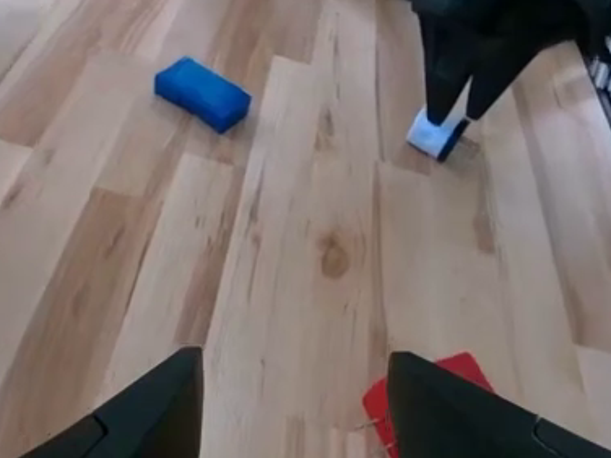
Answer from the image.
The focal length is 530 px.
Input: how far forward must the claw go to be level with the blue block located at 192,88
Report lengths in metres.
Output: 0.292 metres.
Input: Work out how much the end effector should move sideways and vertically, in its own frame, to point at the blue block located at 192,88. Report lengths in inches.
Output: Left: 2.0 inches / up: 2.5 inches.
